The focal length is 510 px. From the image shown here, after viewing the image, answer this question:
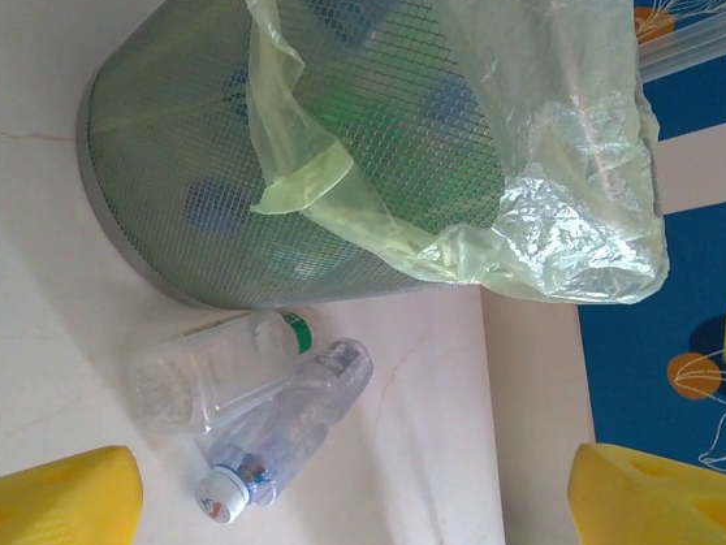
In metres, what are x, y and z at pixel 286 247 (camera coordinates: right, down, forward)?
(-0.039, -0.012, 0.259)

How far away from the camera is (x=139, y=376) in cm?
30.6

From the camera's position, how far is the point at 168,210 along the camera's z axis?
280mm

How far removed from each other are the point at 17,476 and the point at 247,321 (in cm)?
26.3

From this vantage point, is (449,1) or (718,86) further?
(718,86)

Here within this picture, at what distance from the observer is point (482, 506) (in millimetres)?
682

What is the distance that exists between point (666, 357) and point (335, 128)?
68.9 centimetres

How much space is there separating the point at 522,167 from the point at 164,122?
0.19 m

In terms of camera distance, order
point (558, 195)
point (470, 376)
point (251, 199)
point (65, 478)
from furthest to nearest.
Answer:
point (470, 376) → point (251, 199) → point (558, 195) → point (65, 478)

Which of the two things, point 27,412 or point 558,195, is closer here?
point 558,195

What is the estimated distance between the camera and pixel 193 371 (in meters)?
0.28

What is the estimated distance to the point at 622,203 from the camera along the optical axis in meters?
0.16

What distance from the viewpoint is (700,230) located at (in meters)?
0.71

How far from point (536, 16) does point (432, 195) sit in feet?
0.25

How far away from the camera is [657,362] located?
2.343 ft

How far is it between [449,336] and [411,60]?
0.55m

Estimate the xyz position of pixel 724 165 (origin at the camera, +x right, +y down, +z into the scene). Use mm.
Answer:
(493, -146, 712)

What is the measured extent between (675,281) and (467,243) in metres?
0.68

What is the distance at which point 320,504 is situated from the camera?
43.1cm

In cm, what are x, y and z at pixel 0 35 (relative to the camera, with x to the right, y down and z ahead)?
(-20.8, -13.6, 28.6)

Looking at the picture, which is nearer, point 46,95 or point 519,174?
point 519,174

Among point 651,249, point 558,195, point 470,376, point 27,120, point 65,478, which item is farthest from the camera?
point 470,376

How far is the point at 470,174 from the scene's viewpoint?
18.4 centimetres
